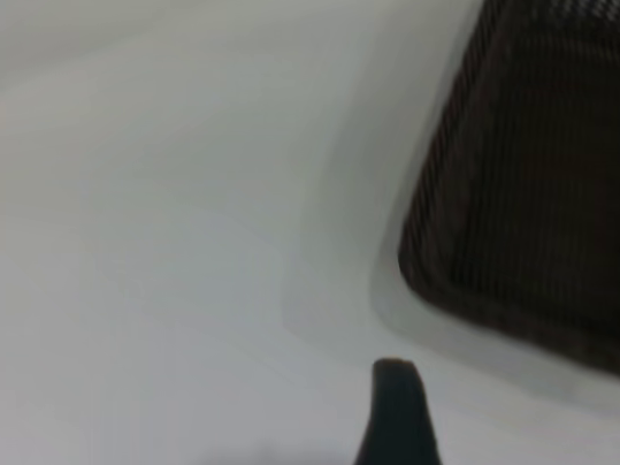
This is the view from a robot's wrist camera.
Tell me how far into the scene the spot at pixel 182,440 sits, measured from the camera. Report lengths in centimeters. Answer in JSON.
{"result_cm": 47.5}
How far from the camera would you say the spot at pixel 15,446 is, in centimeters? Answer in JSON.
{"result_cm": 47.8}
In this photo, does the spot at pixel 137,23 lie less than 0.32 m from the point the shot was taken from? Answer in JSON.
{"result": false}
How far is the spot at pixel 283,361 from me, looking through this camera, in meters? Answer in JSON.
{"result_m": 0.490}
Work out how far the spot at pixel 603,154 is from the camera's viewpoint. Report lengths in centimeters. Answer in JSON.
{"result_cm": 52.5}
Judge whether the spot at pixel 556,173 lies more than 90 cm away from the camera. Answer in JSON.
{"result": false}
